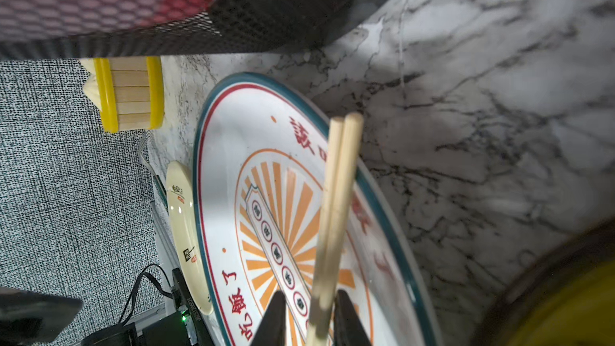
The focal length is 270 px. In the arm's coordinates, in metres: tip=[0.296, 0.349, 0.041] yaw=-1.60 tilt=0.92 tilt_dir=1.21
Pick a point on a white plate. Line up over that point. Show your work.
White plate: at (261, 128)
Spot straight below the gripper: (352, 282)
Offset right in the image ≈ -0.059 m
Offset up in the image ≈ 0.053 m
Image right, in the arm's axes = (cos(yaw), sin(yaw)) = (cos(-1.60), sin(-1.60)) = (-0.029, -1.000)
Image up, in the arm's axes = (-sin(yaw), cos(yaw)) = (1.000, -0.029)
Move = offset right * image right + offset up * image up = -0.059 * (-0.029, -1.000) + 0.053 * (1.000, -0.029) = (0.055, 0.057) m
Target = tip + move = (0.296, 0.349) + (0.055, 0.057) = (0.351, 0.406) m
Distance to move = sqrt(0.055^2 + 0.057^2) = 0.079 m
Already lined up (within 0.02 m)? 0.079 >= 0.02, so no
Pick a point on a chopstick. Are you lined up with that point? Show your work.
Chopstick: at (346, 128)
Spot straight below the gripper: (352, 282)
Offset right in the image ≈ 0.017 m, ignoring height (the point only appears left of the landing spot because of the viewpoint)
Offset up in the image ≈ 0.062 m
Image right, in the arm's axes = (cos(yaw), sin(yaw)) = (cos(-1.60), sin(-1.60)) = (-0.029, -1.000)
Image up, in the arm's axes = (-sin(yaw), cos(yaw)) = (1.000, -0.029)
Move = offset right * image right + offset up * image up = 0.017 * (-0.029, -1.000) + 0.062 * (1.000, -0.029) = (0.062, -0.019) m
Target = tip + move = (0.296, 0.349) + (0.062, -0.019) = (0.358, 0.330) m
Distance to move = sqrt(0.062^2 + (-0.019)^2) = 0.065 m
Lined up (within 0.02 m)? 0.065 >= 0.02, so no
